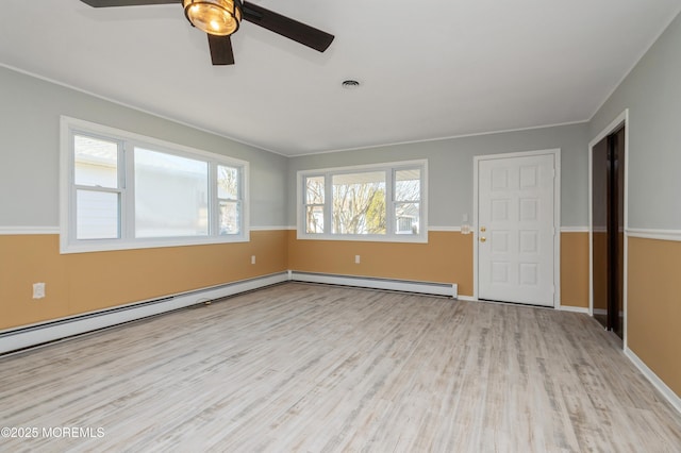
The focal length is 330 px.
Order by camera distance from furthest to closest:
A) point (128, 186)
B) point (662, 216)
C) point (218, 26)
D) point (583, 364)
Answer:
1. point (128, 186)
2. point (583, 364)
3. point (662, 216)
4. point (218, 26)

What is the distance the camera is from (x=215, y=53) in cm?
198

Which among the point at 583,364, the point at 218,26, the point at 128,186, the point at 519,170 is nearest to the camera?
the point at 218,26

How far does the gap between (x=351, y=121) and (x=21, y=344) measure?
4.03 metres

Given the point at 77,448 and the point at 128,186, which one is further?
the point at 128,186

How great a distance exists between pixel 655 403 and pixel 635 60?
2.53m

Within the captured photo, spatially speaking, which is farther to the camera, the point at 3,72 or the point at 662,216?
the point at 3,72

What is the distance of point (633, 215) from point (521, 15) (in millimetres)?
1868

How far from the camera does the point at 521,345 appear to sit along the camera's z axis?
3.06 meters

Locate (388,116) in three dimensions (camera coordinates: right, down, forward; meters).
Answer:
(0.59, -1.35, 4.02)

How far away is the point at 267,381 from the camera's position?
2.35 meters

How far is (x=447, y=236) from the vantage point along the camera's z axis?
4984 millimetres

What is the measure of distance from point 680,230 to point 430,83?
2115 millimetres

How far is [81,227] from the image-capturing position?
11.0 feet

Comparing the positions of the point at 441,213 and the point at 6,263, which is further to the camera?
the point at 441,213

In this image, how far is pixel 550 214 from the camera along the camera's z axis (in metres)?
4.35

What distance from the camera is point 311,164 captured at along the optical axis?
242 inches

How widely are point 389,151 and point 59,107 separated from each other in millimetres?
4193

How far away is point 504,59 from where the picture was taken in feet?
8.54

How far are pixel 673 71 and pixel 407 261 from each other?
12.1 feet

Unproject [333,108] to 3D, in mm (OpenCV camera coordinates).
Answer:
(-80, -1353, 3773)

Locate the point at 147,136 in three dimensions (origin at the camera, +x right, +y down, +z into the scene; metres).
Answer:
(-2.29, -1.07, 3.89)

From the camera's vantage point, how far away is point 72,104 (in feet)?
10.6
